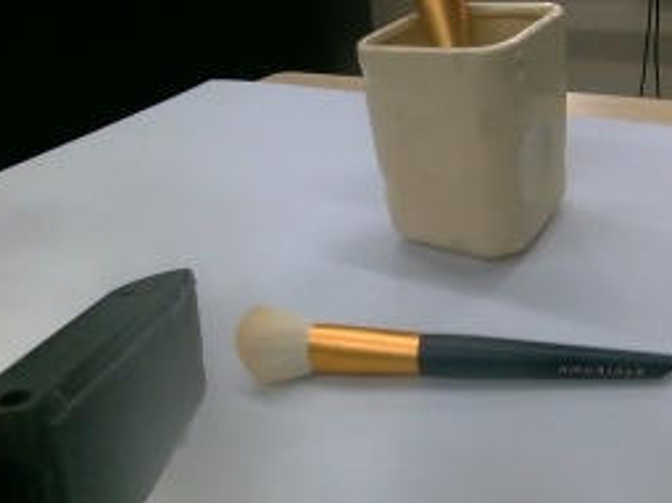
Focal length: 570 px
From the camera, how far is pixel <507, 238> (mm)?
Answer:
270 millimeters.
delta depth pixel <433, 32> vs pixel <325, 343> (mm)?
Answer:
45 millimeters.
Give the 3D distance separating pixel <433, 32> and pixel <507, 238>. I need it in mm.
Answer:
110 millimeters.
